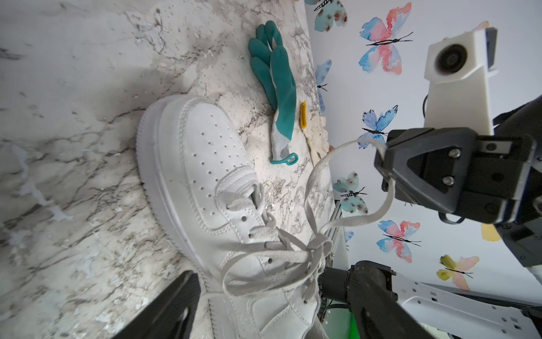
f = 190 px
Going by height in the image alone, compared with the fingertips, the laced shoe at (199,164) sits higher.
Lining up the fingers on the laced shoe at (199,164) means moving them 52 mm to the left and 32 mm up.
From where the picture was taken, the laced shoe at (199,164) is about 134 mm away.
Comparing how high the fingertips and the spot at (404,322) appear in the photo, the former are higher.
